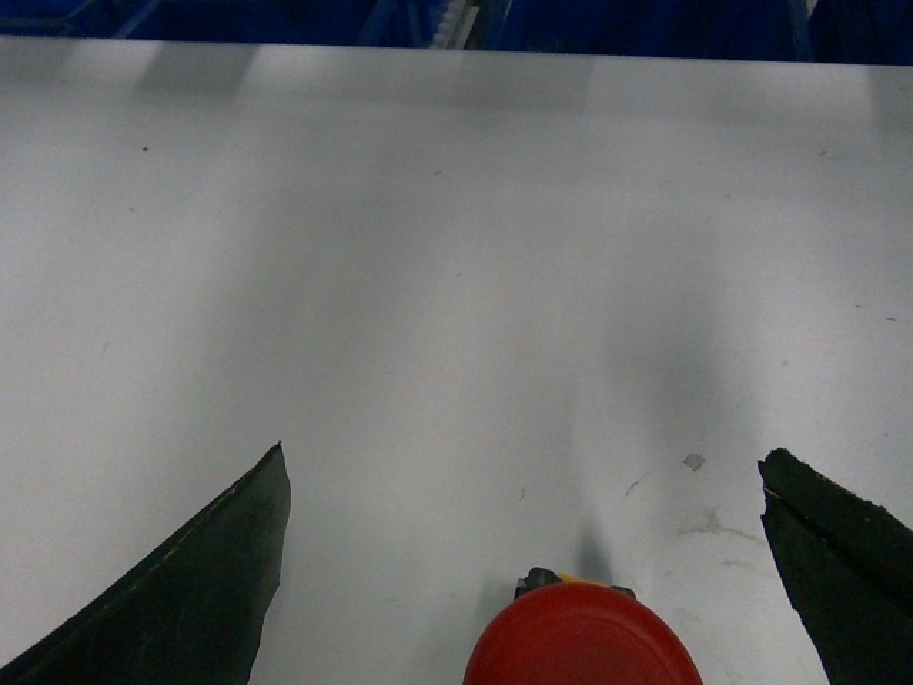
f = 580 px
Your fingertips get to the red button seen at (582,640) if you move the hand 0.8 centimeters right, 1.1 centimeters down and 2.2 centimeters back.
